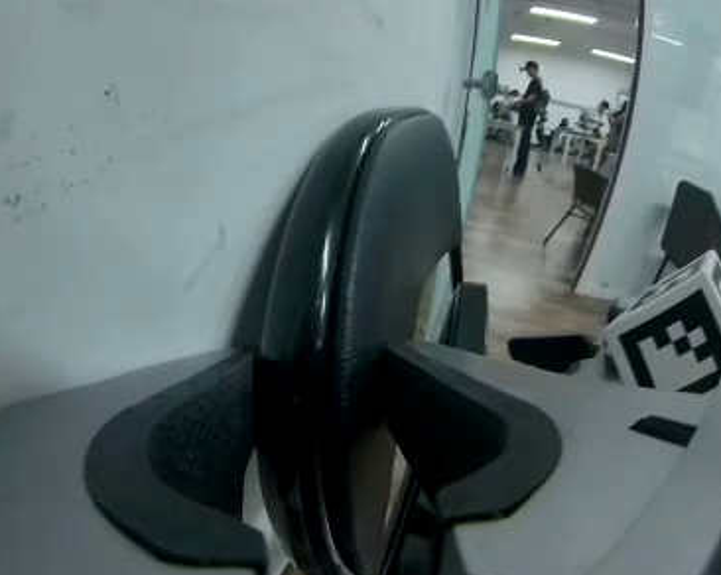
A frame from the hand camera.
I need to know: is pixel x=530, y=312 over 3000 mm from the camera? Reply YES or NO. NO.
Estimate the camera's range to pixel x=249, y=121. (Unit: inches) 2.7
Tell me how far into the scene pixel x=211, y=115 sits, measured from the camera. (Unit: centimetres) 5.7
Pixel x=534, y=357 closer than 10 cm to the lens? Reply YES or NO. NO.
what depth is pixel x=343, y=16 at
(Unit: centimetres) 9.4
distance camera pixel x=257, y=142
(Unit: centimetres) 7.7
